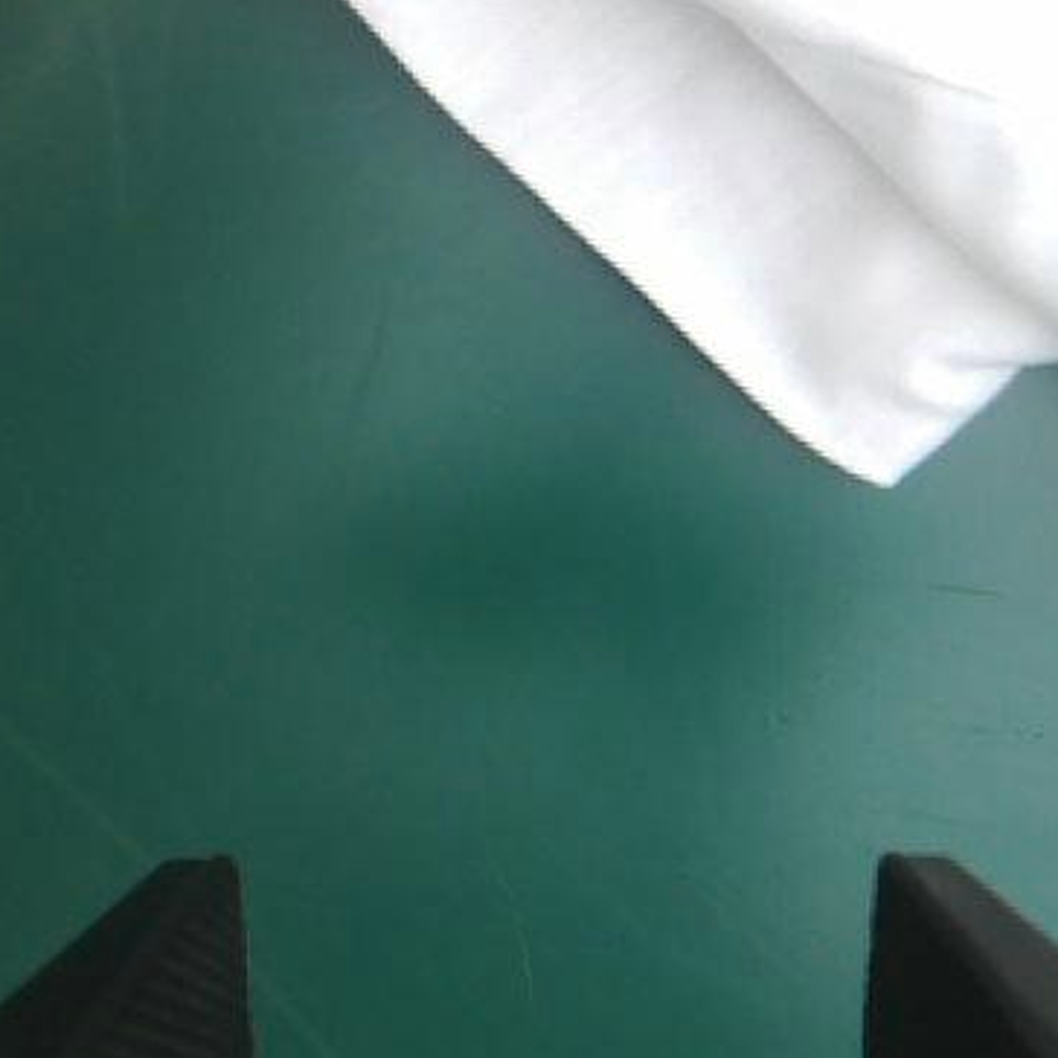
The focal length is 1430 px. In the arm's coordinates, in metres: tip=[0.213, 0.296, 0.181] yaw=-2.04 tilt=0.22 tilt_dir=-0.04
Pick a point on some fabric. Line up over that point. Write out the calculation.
Fabric: pixel (902, 178)
Spot straight below the gripper: (598, 696)
Offset right in the picture ≈ 0.038 m
Offset up in the picture ≈ 0.074 m
Picture right, in the arm's axes = (cos(yaw), sin(yaw)) = (cos(-2.04), sin(-2.04)) = (-0.452, -0.892)
Picture up, in the arm's axes = (-sin(yaw), cos(yaw)) = (0.892, -0.452)
Move = offset right * picture right + offset up * picture up = 0.038 * (-0.452, -0.892) + 0.074 * (0.892, -0.452) = (0.049, -0.067) m
Target = tip + move = (0.213, 0.296) + (0.049, -0.067) = (0.262, 0.229) m
Length of the move = sqrt(0.049^2 + (-0.067)^2) = 0.083 m
Lined up before moving (within 0.02 m)? 0.083 >= 0.02, so no
